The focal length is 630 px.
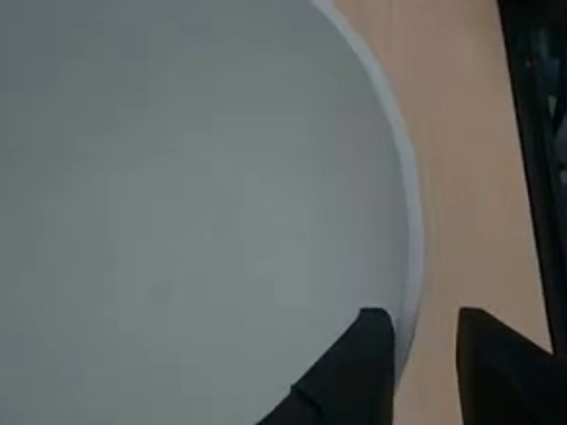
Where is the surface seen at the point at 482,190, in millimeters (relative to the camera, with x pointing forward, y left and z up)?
(307, -100, 11)

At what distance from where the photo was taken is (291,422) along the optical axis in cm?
6.5

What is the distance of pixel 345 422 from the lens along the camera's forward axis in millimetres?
64

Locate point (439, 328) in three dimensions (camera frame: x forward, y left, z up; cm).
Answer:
(29.6, -7.5, -5.6)

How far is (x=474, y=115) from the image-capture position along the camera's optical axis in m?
0.31

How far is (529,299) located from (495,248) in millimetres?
32

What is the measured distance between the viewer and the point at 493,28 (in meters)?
0.32

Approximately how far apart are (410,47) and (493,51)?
0.05 metres

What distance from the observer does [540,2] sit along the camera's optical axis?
30.1 centimetres

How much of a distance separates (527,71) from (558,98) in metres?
0.02

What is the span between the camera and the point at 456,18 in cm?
31.3

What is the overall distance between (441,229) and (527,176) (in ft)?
0.18

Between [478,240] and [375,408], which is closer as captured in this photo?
[375,408]

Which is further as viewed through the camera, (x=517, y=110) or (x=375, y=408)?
(x=517, y=110)

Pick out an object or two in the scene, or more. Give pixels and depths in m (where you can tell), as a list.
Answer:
- black frame rail [534, 158]: 0.313 m
- white bowl [76, 197]

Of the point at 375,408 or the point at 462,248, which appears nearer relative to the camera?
the point at 375,408

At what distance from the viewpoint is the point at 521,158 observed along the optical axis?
0.31 m

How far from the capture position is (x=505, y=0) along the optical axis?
0.32 meters
